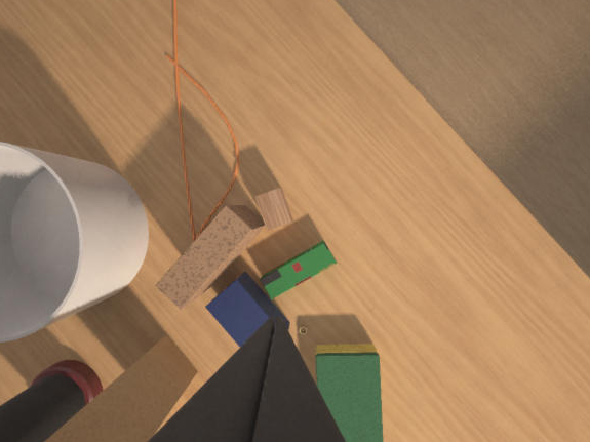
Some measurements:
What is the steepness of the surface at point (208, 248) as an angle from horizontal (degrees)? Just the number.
0
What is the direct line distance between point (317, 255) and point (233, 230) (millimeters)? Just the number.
108
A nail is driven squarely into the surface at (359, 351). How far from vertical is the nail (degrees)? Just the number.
86
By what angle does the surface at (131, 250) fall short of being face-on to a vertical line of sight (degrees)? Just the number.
89
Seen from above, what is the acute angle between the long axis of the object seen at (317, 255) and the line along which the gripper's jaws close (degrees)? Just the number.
31
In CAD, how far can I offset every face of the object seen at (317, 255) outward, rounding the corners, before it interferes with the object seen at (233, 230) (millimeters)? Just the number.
39
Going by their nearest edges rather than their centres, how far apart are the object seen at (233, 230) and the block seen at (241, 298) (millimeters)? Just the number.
13
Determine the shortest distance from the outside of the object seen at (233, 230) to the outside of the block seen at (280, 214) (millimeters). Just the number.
4
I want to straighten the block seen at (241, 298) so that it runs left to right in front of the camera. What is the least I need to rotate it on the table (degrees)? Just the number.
49
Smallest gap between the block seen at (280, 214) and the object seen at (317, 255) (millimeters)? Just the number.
40
